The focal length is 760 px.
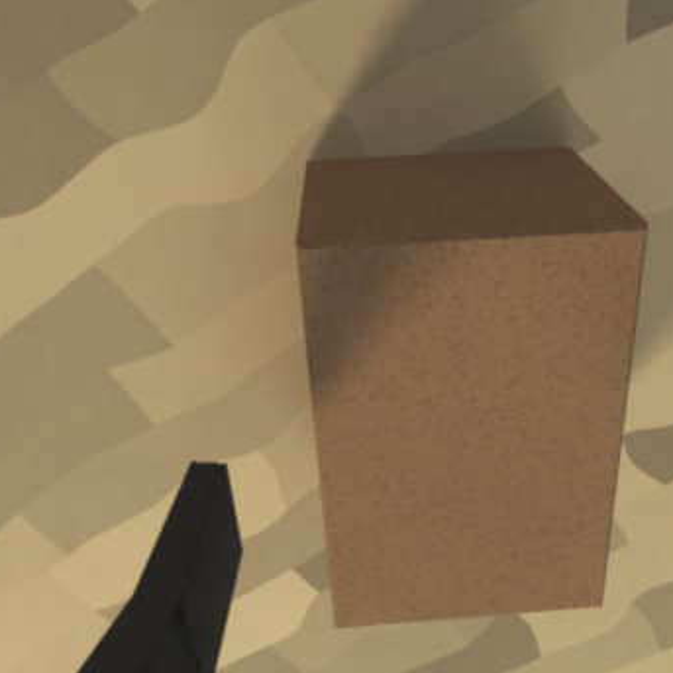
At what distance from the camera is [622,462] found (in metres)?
0.20

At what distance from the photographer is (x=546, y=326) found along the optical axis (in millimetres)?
124

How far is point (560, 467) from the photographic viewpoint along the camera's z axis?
0.14 metres

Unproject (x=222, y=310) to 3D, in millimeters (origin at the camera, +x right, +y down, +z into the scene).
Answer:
(-26, -6, 177)

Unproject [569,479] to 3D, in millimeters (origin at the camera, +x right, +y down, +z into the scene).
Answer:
(44, 27, 140)

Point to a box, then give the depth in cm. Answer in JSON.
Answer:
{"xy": [467, 377], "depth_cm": 12.9}

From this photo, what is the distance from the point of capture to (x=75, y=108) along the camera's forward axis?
15.4 cm

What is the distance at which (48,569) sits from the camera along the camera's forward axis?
215 mm

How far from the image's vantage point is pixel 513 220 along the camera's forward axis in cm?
12.1

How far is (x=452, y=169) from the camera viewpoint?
0.481 feet

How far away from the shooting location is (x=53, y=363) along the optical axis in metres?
0.18
